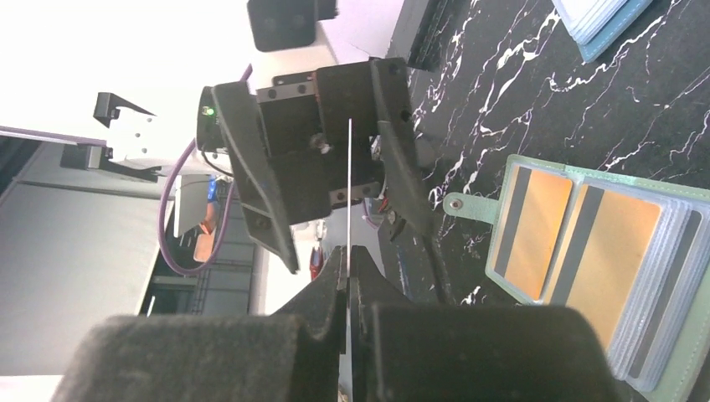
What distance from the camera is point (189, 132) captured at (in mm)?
408

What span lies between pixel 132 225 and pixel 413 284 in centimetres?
306.6

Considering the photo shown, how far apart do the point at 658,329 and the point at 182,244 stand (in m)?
3.093

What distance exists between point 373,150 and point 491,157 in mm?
124

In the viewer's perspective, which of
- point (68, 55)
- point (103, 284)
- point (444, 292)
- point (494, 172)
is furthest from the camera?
point (103, 284)

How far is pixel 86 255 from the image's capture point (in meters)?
2.651

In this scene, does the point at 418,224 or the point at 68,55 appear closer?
the point at 418,224

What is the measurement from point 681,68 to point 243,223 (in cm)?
283.9

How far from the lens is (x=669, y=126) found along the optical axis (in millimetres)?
186

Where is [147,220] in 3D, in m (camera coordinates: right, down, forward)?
(-1.704, 0.131, 2.957)

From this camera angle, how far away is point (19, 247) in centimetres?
257.6

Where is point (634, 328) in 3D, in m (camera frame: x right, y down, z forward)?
(0.135, 0.060, 0.173)

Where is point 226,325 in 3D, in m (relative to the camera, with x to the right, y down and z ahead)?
(-0.012, 0.011, 0.034)

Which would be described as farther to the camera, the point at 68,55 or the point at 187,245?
the point at 187,245

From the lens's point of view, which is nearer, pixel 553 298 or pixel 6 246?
pixel 553 298

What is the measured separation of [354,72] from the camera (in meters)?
0.235

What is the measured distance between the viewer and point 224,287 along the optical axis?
2.448m

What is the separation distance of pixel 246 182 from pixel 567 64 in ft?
0.782

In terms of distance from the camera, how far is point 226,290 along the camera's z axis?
2.438 m

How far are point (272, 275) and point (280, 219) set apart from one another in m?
2.488

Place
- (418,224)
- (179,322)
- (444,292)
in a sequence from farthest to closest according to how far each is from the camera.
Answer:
(444,292), (418,224), (179,322)

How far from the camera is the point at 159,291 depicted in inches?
104.79

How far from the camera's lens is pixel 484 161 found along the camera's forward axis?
0.341 m
